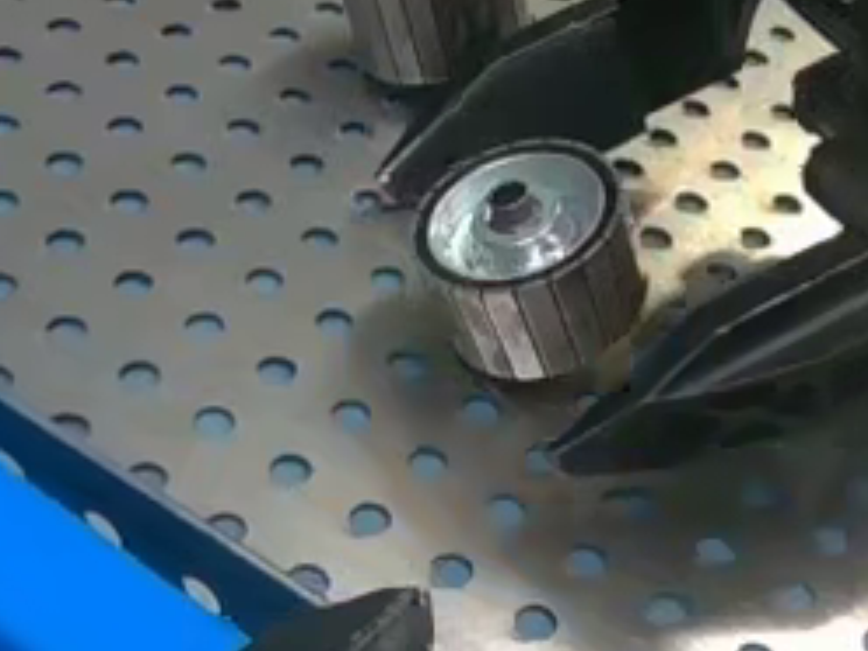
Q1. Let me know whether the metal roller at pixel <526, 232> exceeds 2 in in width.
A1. No.

